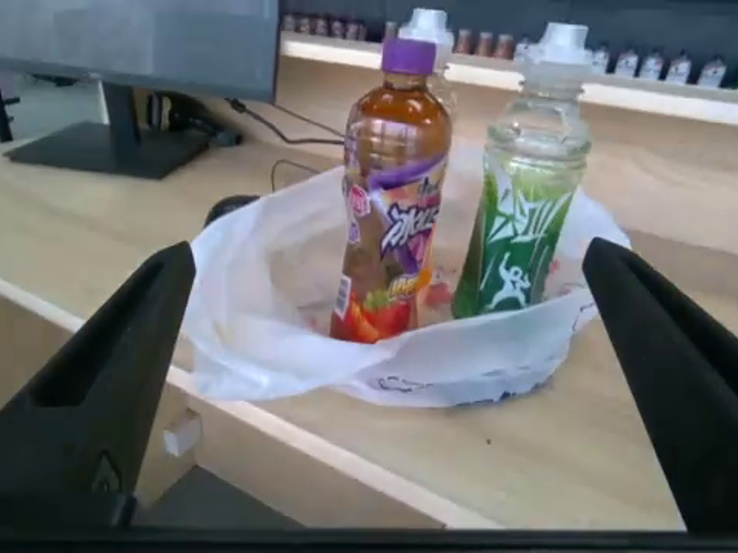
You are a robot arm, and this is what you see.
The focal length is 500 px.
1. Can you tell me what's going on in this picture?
An open gripper faces a white plastic bag with drink bottles in it on a light wooden surface, with a monitor on a stand and a shelf of small items behind.
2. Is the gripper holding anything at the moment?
No, its jaws are open and aren't holding anything.
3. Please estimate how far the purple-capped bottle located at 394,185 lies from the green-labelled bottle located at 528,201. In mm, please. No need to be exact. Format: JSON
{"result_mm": 96}
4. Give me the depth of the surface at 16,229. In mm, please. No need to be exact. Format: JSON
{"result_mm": 506}
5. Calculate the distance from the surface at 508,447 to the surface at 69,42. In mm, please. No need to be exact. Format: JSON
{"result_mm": 731}
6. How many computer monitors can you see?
There is one monitor, partly in view.
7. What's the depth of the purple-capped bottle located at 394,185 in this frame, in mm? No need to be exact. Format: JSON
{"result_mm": 288}
